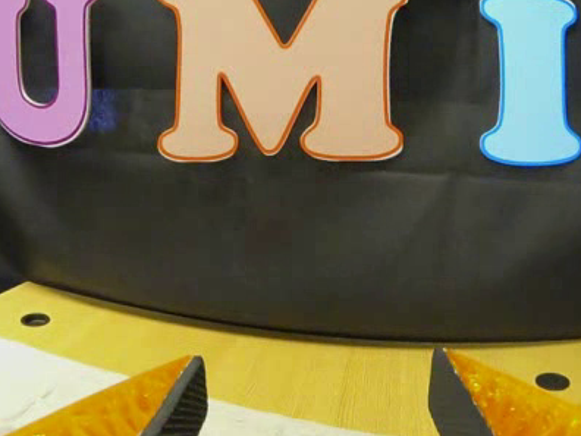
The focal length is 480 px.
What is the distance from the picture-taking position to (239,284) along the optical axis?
0.766 meters

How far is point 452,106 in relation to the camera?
63.7 cm

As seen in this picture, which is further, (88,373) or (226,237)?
(226,237)

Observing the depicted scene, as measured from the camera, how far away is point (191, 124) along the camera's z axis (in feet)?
2.202

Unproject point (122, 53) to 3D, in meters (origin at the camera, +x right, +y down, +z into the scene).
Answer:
(-0.262, -0.277, 0.649)

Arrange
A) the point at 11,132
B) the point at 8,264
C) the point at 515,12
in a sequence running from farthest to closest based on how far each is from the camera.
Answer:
the point at 8,264 → the point at 11,132 → the point at 515,12

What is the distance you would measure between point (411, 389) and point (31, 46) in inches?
33.27

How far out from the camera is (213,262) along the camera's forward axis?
759mm

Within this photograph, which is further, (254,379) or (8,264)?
(8,264)

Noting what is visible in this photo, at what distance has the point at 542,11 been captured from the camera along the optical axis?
1.915ft

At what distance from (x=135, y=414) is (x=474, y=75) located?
2.178 ft

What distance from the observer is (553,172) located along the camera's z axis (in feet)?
2.067

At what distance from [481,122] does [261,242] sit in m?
0.393

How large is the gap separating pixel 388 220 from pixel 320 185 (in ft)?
0.383

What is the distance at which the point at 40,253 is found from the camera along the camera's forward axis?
0.814m

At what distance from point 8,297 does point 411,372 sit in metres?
0.764

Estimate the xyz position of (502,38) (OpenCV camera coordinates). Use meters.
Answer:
(0.316, -0.296, 0.602)

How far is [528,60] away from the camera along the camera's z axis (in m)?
0.603

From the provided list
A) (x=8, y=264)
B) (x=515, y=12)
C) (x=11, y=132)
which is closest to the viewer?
(x=515, y=12)

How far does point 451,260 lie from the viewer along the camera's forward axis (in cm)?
68.7

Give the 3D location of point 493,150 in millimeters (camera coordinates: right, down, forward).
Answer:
(298, -107, 639)

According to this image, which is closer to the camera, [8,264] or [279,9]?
[279,9]

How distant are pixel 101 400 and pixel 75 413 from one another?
0.011m
